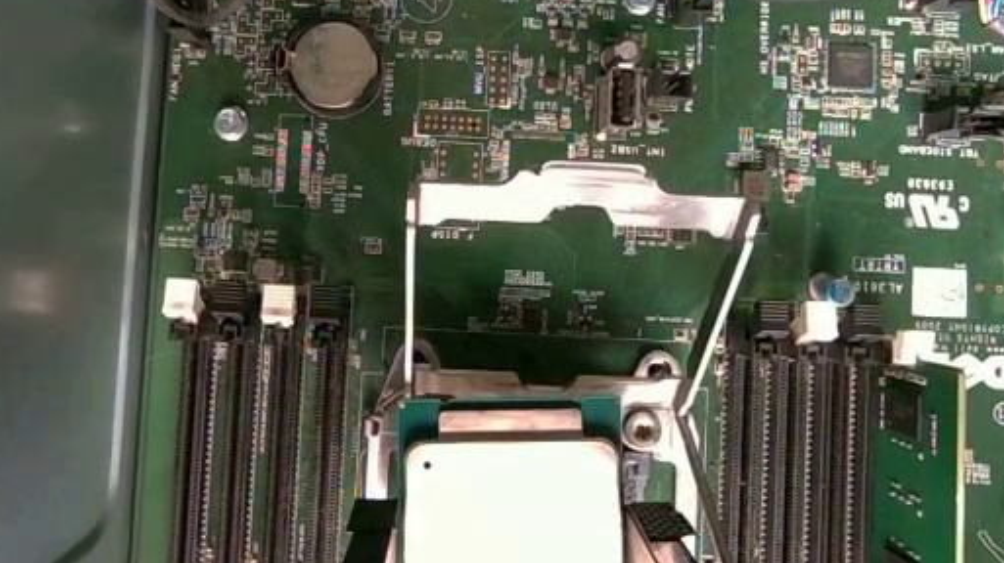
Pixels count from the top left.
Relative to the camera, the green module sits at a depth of 15.5 centimeters.
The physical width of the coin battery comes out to 2.2 centimeters.
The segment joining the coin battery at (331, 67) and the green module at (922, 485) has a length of 15.3 centimeters.
